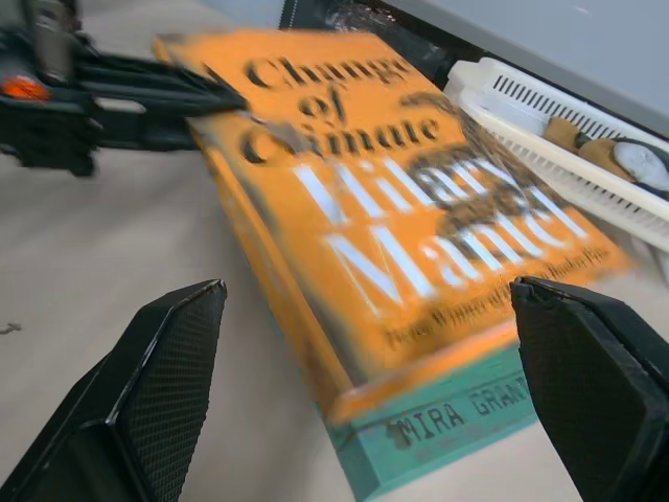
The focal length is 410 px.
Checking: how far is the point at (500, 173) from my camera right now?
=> 21.1 cm or so.
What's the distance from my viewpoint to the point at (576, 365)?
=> Its depth is about 7.3 cm.
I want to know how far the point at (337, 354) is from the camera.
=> Around 13.0 cm.
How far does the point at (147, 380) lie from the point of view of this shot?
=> The point at (147, 380) sits about 6.3 cm away.
